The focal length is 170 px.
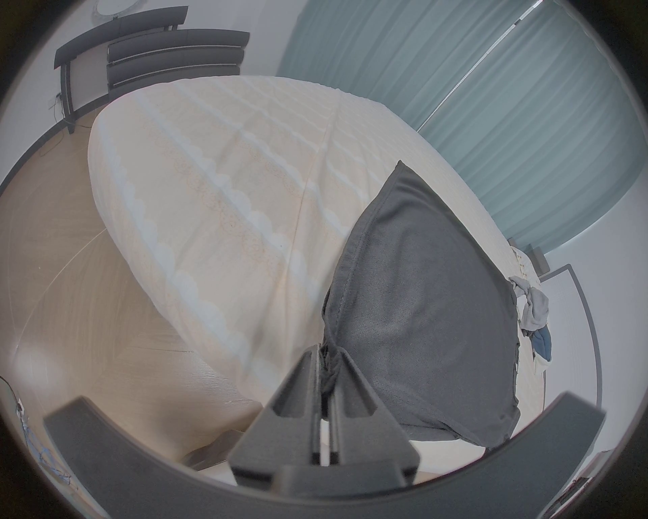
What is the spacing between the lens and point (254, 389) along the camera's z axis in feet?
0.35

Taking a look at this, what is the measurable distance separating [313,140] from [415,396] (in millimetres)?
344

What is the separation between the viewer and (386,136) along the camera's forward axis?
0.45 m

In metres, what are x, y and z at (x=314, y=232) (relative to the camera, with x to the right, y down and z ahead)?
(-0.008, -0.025, 0.160)

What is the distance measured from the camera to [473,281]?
0.25m

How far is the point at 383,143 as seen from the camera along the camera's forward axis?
39.5cm

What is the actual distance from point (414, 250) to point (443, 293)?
0.223 ft

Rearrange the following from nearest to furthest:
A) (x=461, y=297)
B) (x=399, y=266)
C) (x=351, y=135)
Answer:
(x=399, y=266)
(x=461, y=297)
(x=351, y=135)

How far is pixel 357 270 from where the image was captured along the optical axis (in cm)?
14.6

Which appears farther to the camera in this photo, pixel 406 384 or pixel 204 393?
pixel 204 393

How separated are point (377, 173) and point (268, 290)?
270 mm

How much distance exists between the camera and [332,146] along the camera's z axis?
0.842ft

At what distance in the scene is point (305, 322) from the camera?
0.12m

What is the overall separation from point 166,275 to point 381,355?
17.2cm

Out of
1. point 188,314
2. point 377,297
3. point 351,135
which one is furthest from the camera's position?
point 351,135

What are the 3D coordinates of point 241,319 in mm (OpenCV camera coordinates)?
(-54, 40, 108)

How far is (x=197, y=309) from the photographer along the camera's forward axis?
3.99 inches

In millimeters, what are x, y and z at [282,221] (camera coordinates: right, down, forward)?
(-36, -34, 152)

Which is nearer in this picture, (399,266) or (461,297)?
(399,266)

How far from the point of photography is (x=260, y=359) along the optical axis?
0.10 meters

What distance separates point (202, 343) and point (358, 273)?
13.4 cm

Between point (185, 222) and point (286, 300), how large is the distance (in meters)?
0.10

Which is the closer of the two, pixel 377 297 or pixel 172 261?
pixel 172 261
